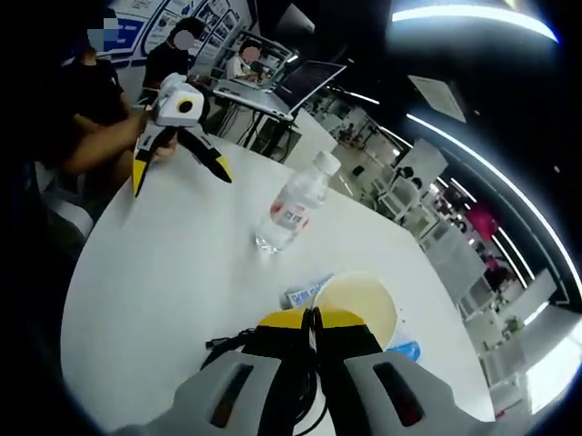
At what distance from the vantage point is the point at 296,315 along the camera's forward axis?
9.4 cm

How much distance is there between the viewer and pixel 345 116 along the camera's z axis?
4890 millimetres

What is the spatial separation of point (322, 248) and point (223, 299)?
0.798 ft

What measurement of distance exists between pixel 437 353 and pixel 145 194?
747mm

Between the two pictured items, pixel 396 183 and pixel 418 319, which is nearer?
pixel 418 319

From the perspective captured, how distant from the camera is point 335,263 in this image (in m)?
0.392

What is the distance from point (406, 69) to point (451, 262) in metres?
3.310

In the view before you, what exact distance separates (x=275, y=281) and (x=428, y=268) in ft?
2.713

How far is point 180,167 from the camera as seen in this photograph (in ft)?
1.021

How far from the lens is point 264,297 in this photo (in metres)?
0.243

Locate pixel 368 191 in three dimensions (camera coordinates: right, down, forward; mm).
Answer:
(1209, -612, 3845)

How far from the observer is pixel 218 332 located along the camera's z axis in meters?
0.171

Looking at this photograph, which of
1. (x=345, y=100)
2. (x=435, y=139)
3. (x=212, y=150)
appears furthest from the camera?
(x=345, y=100)

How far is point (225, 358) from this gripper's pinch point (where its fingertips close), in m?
0.085

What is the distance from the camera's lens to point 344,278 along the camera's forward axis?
0.135m

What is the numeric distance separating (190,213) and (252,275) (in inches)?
5.47

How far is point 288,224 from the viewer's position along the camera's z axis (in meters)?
0.262

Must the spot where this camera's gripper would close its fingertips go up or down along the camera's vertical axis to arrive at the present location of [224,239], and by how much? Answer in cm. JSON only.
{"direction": "up", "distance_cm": 2.7}

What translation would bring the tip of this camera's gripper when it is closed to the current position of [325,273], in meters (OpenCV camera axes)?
(0.017, 0.044, 0.224)

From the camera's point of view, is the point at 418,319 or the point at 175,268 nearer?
the point at 175,268

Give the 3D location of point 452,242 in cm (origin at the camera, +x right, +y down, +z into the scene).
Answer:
(98.1, 14.7, 106.8)

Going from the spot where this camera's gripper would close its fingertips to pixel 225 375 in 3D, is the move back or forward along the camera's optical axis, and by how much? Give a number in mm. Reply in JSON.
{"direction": "back", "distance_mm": 83}

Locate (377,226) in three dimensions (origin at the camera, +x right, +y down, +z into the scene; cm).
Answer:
(26.5, 2.3, 72.7)

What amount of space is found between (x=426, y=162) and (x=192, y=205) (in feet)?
17.770

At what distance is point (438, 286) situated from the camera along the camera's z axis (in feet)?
2.341

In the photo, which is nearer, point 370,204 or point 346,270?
point 346,270

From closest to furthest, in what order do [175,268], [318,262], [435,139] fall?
1. [175,268]
2. [318,262]
3. [435,139]
